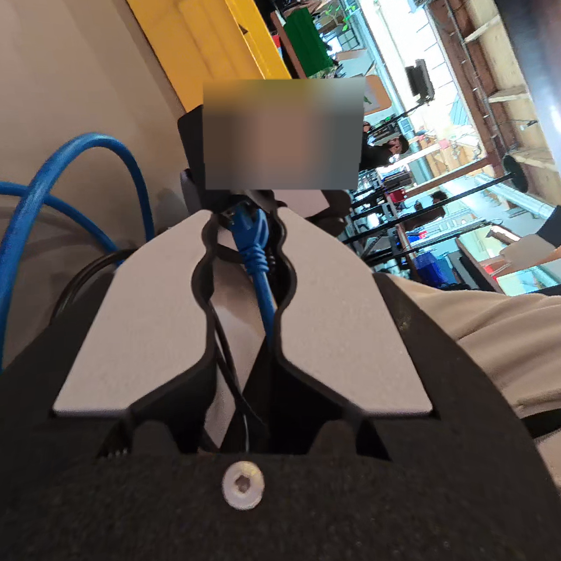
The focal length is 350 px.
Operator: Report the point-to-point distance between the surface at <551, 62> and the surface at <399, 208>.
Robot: Estimated: 7.0 ft.
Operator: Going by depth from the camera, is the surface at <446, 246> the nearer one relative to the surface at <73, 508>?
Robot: no
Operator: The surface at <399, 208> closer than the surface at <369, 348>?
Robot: no
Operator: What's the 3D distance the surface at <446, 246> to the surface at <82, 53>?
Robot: Just about 14.2 ft.
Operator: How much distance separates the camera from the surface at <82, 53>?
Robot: Approximately 0.8 ft.
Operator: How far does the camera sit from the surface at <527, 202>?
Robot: About 16.5 ft from the camera.
